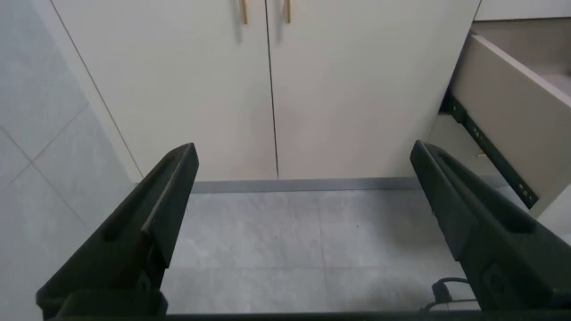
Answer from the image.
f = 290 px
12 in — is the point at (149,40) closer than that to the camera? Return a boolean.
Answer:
False
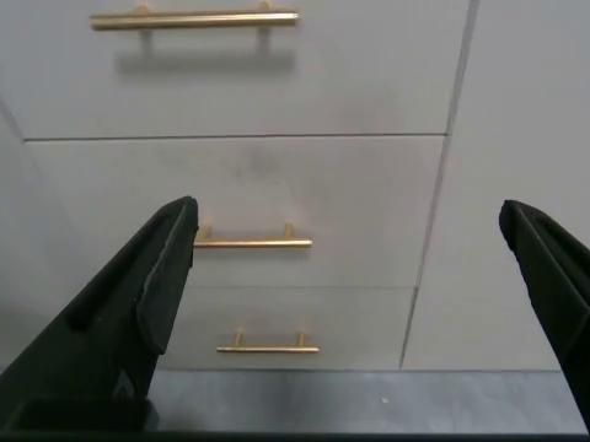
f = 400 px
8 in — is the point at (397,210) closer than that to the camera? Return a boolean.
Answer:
False
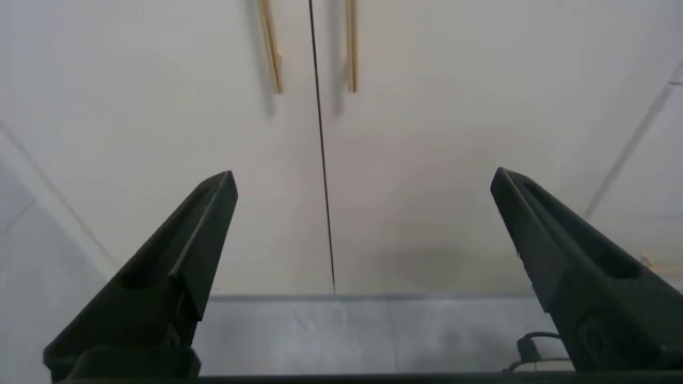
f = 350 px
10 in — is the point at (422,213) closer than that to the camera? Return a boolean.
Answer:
False
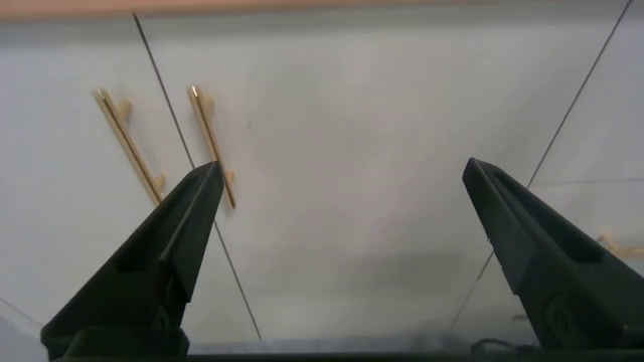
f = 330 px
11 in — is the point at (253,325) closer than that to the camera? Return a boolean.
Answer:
False
